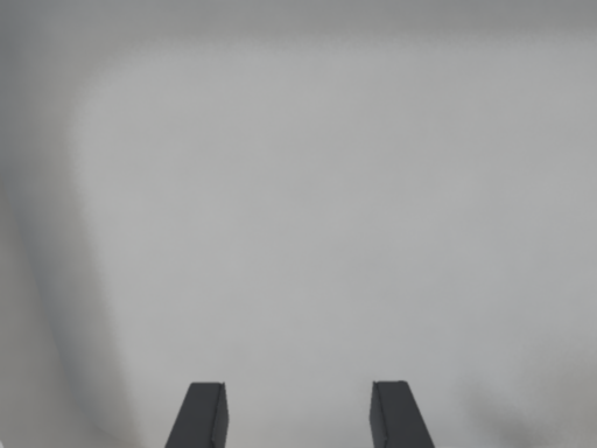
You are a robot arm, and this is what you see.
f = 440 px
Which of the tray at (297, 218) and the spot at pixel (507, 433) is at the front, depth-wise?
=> the tray at (297, 218)
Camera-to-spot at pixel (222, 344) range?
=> 7.5 inches
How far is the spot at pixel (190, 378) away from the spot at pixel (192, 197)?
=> 3.5 inches
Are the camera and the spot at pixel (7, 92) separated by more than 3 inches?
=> yep
